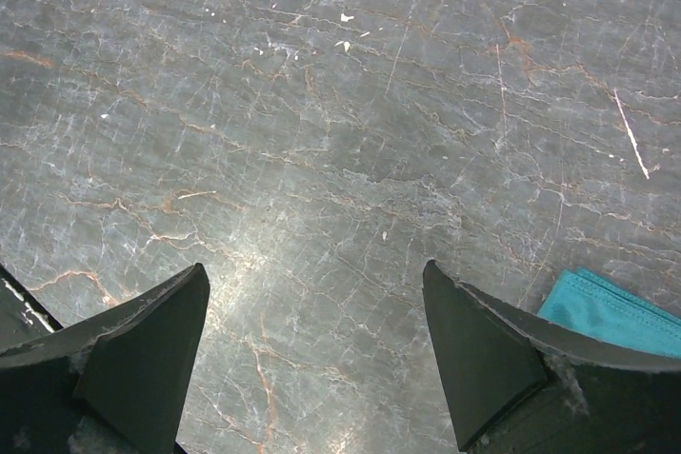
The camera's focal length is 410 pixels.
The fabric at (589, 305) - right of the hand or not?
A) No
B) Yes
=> B
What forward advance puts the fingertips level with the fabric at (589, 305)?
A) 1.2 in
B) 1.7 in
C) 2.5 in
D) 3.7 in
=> B
